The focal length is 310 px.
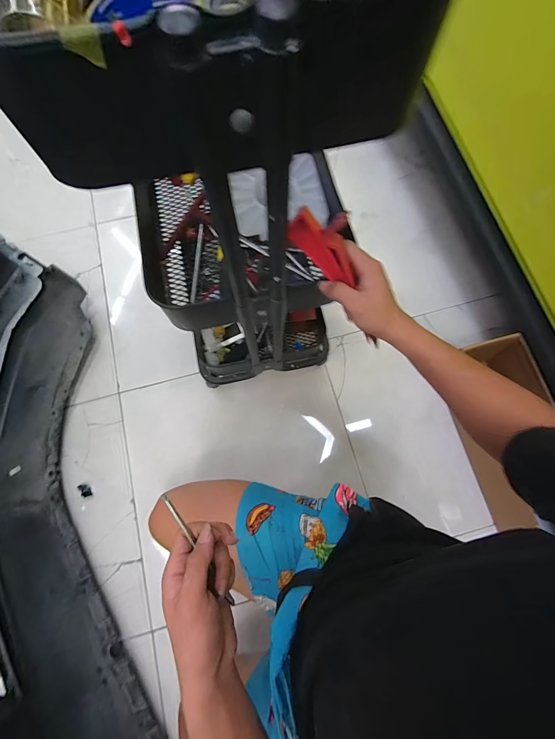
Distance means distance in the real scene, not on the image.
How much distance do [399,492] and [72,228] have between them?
1290 millimetres

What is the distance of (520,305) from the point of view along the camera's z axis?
0.771 meters

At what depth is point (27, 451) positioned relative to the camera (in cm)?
84.2

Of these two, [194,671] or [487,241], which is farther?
[487,241]

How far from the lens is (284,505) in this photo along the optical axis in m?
0.551

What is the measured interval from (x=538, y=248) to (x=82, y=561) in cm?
131.7

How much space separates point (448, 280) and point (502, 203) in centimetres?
29.4

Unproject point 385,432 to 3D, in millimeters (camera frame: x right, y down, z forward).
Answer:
(300, 176, 857)

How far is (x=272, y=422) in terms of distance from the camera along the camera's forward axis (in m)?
0.874

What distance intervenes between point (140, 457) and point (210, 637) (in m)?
0.661

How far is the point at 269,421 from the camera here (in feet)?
2.864

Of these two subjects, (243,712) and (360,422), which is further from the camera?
(360,422)

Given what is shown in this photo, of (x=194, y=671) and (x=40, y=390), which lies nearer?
(x=194, y=671)

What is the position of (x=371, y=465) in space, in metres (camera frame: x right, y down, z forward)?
(0.260, 0.264, 0.847)

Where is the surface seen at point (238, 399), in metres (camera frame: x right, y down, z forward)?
(-0.109, 0.085, 0.868)

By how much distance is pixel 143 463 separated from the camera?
852mm

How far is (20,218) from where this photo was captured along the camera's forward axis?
89.1 centimetres

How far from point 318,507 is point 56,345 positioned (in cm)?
84.2

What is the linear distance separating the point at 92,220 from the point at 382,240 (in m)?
1.049

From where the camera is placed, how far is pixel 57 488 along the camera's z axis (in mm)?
814

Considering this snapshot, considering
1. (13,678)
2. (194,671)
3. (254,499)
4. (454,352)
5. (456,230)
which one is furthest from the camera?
(456,230)

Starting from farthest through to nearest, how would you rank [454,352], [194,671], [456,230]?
1. [456,230]
2. [454,352]
3. [194,671]

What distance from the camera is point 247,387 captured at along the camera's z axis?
871 millimetres
